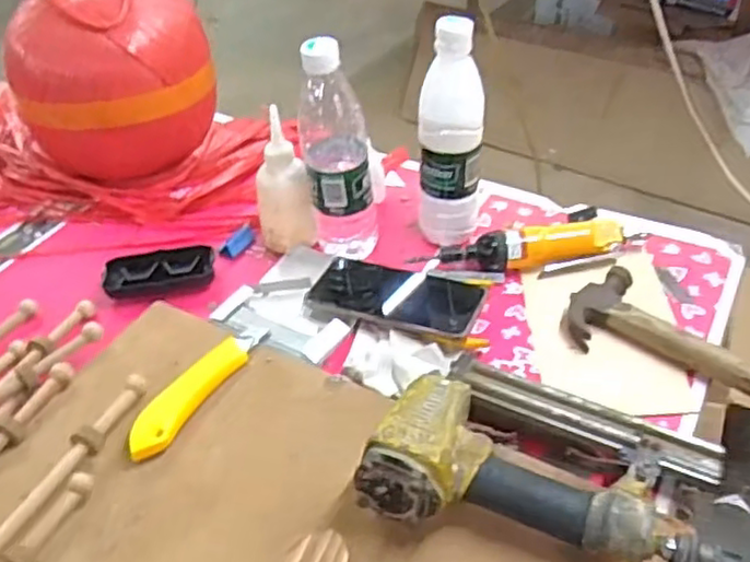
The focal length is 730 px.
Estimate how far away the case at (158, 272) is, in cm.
73.9
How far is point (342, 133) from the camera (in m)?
0.679
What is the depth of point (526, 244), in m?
0.713
